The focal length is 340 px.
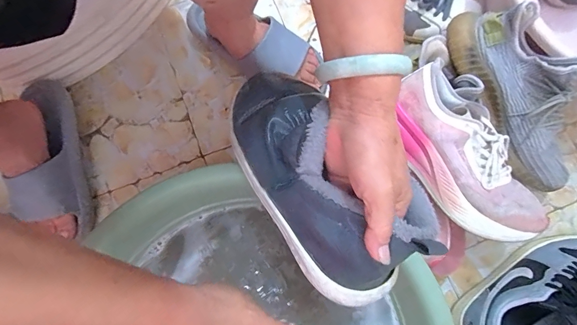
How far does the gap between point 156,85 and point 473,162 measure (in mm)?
517

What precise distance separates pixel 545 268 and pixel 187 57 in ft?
2.13

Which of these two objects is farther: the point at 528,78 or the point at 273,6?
the point at 273,6

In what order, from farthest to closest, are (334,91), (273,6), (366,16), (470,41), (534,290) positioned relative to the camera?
1. (273,6)
2. (470,41)
3. (534,290)
4. (334,91)
5. (366,16)

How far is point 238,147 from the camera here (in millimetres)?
372

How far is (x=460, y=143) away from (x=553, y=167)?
6.91 inches

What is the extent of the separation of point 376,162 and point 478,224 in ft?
0.88

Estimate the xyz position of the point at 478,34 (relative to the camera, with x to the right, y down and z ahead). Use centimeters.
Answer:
(26.9, -18.2, 47.3)

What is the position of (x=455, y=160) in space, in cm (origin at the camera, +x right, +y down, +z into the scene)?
(21.4, -0.3, 42.9)

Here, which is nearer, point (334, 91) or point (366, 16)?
point (366, 16)

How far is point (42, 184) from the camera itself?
1.624 feet

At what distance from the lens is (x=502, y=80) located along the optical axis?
47.2 cm

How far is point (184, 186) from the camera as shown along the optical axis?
57.4 centimetres

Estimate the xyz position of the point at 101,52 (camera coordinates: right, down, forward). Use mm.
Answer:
(-326, -191, 593)

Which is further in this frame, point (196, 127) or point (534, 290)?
point (196, 127)

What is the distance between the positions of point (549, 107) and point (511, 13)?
0.14m

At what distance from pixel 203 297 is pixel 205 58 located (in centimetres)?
44.7

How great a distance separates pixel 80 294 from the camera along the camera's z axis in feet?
0.84

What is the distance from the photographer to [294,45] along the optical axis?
0.56 metres

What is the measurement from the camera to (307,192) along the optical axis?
299 mm

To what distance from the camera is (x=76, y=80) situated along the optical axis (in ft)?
1.94

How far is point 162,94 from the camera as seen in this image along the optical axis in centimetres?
59.3

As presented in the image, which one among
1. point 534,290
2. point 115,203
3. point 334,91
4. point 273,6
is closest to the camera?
point 334,91
